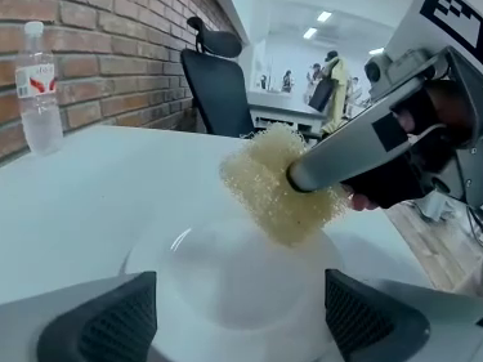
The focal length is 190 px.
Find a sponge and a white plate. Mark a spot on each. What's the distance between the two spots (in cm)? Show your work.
Sponge: at (286, 213), depth ≈ 13.4 cm
White plate: at (240, 303), depth ≈ 11.1 cm
Gap in the image plane ≈ 6.4 cm
Depth gap = 13.4 - 11.1 = 2.3 cm
Distance = √(gap in the image plane² + depth gap²) = √(6.4² + 2.3²) = 6.8 cm
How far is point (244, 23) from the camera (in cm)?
165.0
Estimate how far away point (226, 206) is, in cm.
20.2
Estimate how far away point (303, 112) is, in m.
1.078
